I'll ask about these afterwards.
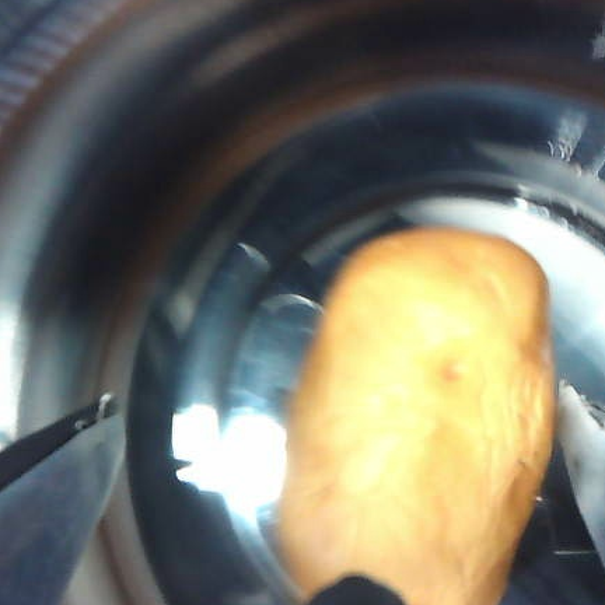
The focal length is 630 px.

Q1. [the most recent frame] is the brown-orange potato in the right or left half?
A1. right

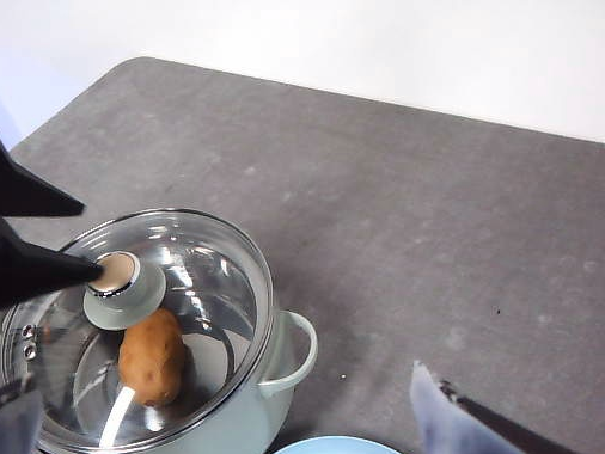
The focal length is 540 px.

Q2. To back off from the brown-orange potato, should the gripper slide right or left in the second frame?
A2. right

